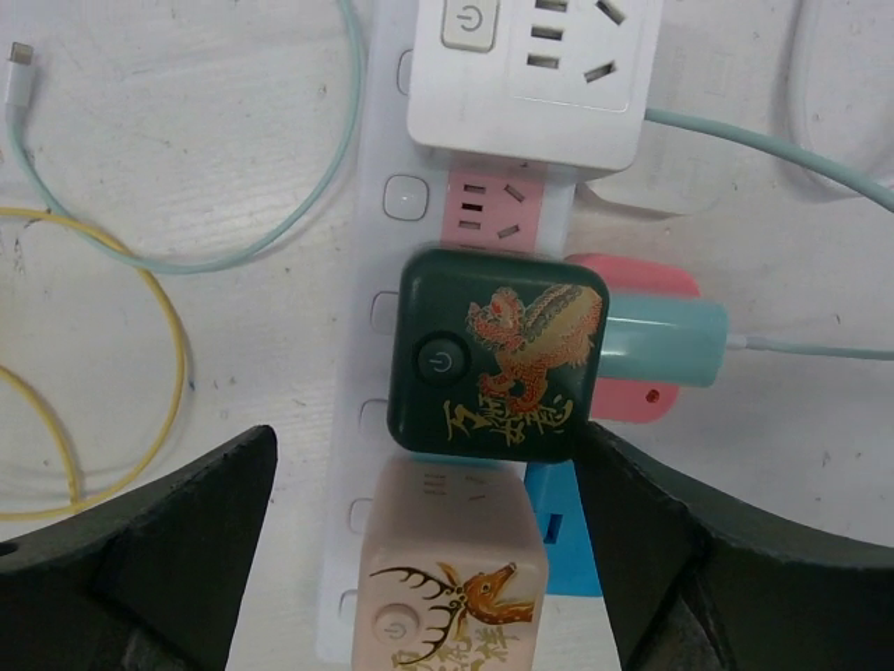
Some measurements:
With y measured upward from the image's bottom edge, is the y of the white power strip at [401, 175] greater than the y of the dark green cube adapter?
Yes.

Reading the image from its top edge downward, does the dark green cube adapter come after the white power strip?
Yes.

